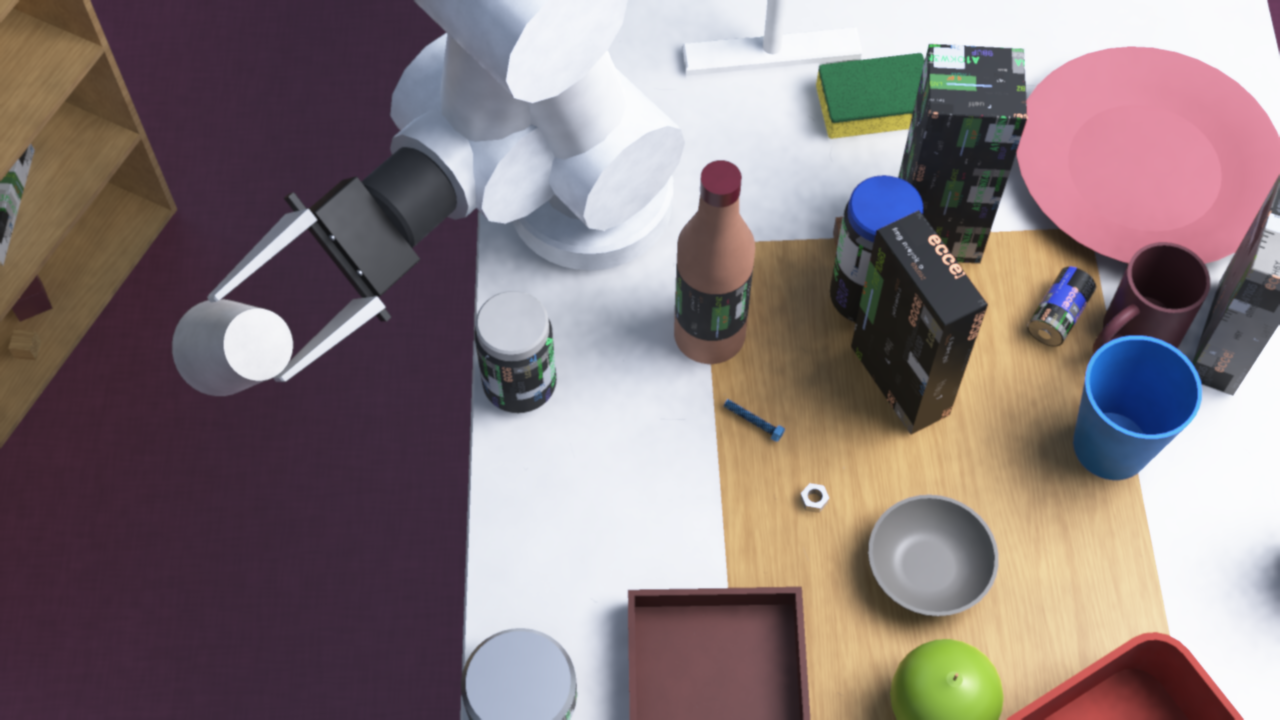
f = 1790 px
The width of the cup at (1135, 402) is 0.4 feet.
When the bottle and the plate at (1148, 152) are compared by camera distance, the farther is the plate.
